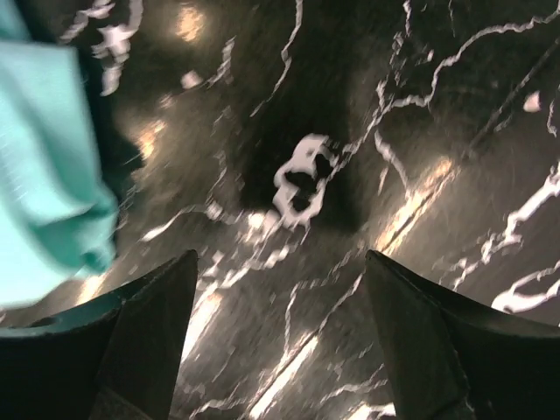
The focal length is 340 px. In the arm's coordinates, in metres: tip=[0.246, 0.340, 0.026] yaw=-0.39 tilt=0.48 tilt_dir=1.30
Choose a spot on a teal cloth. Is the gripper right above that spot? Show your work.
Teal cloth: at (57, 206)
Spot straight below the gripper: (282, 239)
Error right in the image ~ -0.082 m
Error up in the image ~ 0.030 m
Image right, in the arm's axes = (cos(yaw), sin(yaw)) = (cos(-0.39), sin(-0.39)) = (0.925, -0.380)
Image up, in the arm's axes = (-sin(yaw), cos(yaw)) = (0.380, 0.925)
Move = error right * image right + error up * image up = -0.082 * (0.925, -0.380) + 0.030 * (0.380, 0.925) = (-0.064, 0.059) m
Target = tip + move = (0.246, 0.340) + (-0.064, 0.059) = (0.182, 0.399) m
Length of the move = sqrt((-0.064)**2 + 0.059**2) = 0.087 m
Lined up (within 0.02 m)? 0.087 >= 0.02, so no
